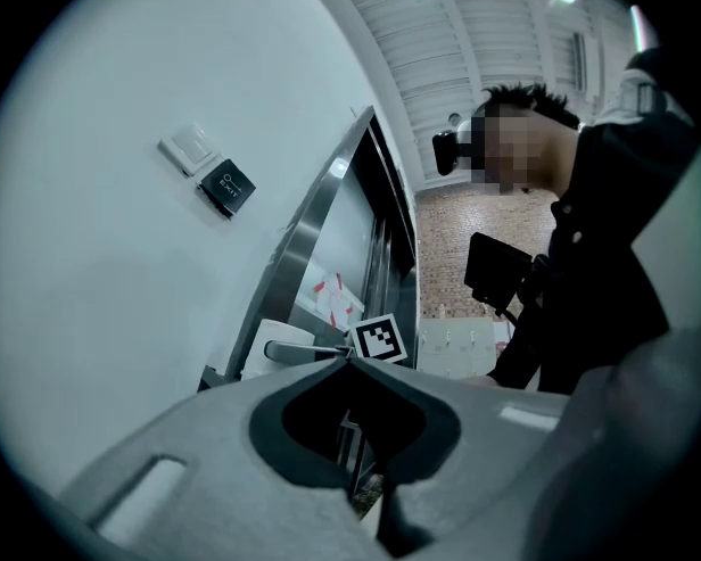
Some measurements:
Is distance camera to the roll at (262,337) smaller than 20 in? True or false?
true

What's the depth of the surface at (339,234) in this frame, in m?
1.019 m

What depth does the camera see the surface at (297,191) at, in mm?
448 mm

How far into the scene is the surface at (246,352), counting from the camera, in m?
0.249 m

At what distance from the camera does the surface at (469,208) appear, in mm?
3243 mm

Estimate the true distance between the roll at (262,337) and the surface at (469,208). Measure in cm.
446.2 cm

